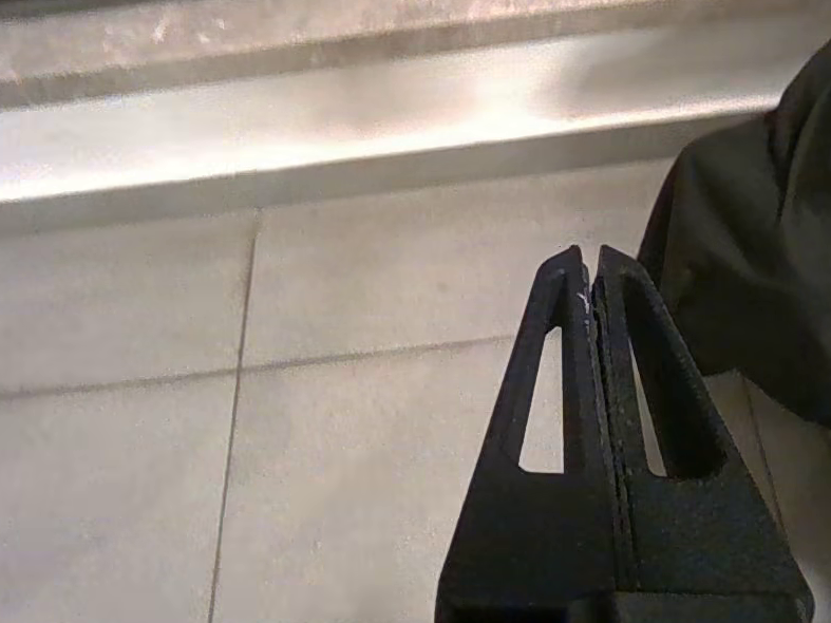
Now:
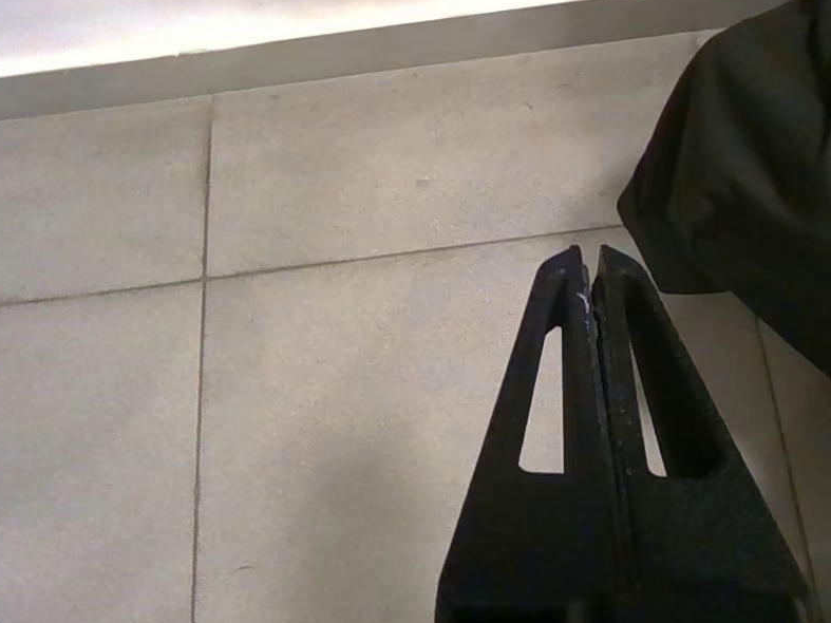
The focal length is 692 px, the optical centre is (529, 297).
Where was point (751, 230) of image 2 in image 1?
[725, 292]
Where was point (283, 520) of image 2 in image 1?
[297, 601]
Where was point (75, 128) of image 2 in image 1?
[135, 237]
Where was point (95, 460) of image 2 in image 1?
[121, 540]
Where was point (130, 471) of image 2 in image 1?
[153, 551]
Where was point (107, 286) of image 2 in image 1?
[149, 376]
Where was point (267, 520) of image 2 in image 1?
[281, 601]
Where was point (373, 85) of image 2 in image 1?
[401, 201]
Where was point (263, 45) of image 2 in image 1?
[308, 167]
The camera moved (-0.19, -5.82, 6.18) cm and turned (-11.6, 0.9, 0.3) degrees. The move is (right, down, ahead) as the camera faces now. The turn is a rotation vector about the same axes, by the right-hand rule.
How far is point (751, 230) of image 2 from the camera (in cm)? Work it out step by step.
Same point in image 1: (725, 292)
Lens distortion: small
With the camera's turn undone = (725, 292) rotated by (11.6, -0.9, -0.3) degrees = (717, 149)
Disparity in y = 149 − 230 = -81 px
Pixels from centre = 149 − 297 = -148 px
Depth = (focal length × move down − pixels from centre × move ahead) / disparity = (692 × (-5.82) − (-148) × 6.18) / (-81) = (-4027.44 − (-914.64)) / (-81) = -3112.8 / (-81) = 38.4 cm
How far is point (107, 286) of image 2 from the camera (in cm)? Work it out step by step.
Same point in image 1: (149, 376)
Lens distortion: small
With the camera's turn undone = (149, 376) rotated by (11.6, -0.9, -0.3) degrees = (136, 238)
Disparity in y = 238 − 286 = -48 px
Pixels from centre = 238 − 297 = -59 px
Depth = (focal length × move down − pixels from centre × move ahead) / disparity = (692 × (-5.82) − (-59) × 6.18) / (-48) = (-4027.44 − (-364.62)) / (-48) = -3662.82 / (-48) = 76.3 cm
